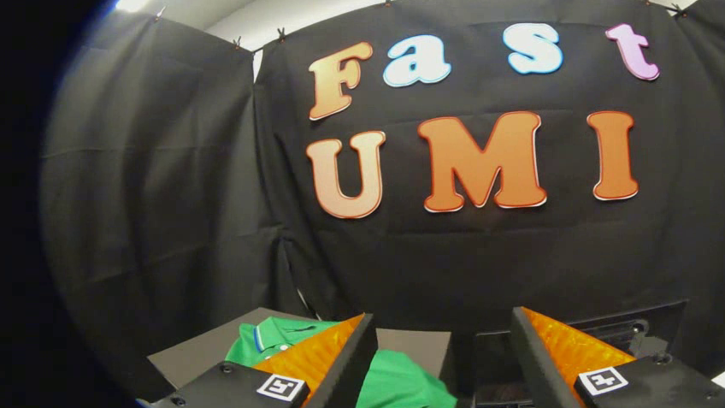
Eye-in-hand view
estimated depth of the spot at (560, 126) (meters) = 0.651
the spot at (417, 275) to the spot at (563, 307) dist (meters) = 0.532
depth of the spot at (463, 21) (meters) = 0.753
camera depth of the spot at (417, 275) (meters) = 0.910
